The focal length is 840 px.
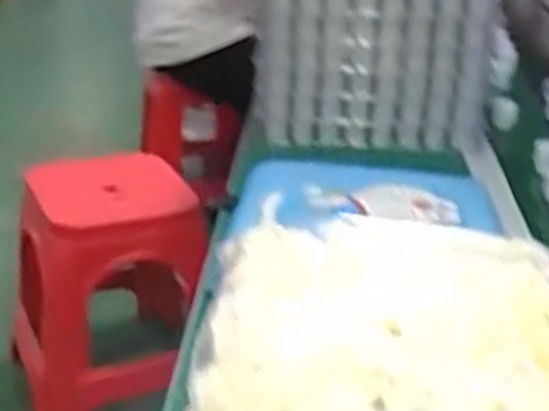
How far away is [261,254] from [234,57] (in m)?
1.595

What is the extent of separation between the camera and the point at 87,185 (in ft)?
5.406

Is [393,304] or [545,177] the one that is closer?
[393,304]

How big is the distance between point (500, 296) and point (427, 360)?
76 millimetres

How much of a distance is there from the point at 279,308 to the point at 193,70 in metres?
1.704

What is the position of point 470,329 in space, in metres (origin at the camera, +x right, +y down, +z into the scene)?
(0.144, 0.091, 0.611)

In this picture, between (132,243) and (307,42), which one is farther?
(132,243)

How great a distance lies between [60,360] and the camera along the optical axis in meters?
1.594

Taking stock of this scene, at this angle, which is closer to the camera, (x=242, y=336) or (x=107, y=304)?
(x=242, y=336)

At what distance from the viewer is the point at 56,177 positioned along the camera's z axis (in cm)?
166.2

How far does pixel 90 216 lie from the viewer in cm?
163.3

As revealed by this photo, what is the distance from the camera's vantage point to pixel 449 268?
0.645 m

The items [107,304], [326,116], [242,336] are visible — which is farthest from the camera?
[107,304]

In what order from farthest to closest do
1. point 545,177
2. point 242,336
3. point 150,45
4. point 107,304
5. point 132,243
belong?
point 150,45, point 107,304, point 132,243, point 545,177, point 242,336

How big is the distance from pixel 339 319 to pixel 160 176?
109.9 centimetres

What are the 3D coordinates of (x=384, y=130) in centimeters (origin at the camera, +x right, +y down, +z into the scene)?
(15.1, -10.4, 115.7)

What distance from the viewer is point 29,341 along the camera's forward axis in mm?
1627

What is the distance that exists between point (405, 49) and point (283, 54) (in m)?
0.161

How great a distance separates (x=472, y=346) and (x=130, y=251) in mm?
1007

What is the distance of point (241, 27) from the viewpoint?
89.26 inches

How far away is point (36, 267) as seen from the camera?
156.5cm

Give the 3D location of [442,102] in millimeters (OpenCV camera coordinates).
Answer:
(229, -140, 1142)

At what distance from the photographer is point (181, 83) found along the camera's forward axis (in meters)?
2.257
